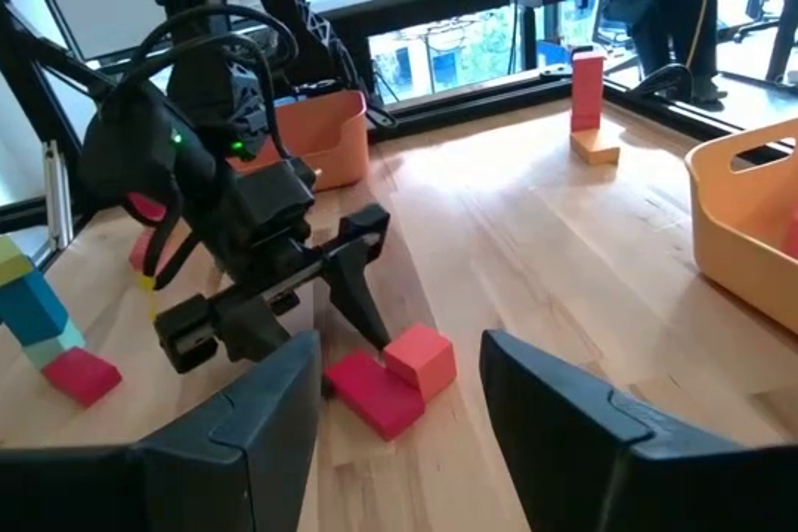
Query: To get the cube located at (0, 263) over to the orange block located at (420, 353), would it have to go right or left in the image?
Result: right
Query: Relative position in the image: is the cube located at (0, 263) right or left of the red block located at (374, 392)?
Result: left
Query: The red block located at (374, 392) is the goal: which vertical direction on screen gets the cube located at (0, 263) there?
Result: down
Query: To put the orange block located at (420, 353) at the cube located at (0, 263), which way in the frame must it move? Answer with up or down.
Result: up
